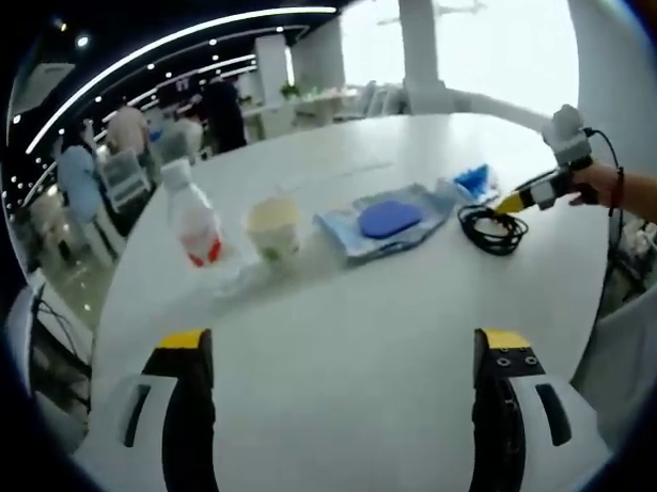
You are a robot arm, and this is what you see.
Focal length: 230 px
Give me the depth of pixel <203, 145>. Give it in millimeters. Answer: 2040 millimeters
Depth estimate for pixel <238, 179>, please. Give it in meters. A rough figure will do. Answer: 0.58 meters
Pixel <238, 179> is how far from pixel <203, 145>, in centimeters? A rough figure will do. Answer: 206 centimeters
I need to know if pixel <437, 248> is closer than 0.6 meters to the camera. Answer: yes
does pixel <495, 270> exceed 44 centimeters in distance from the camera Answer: no
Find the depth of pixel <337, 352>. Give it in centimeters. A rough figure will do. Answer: 20 centimeters
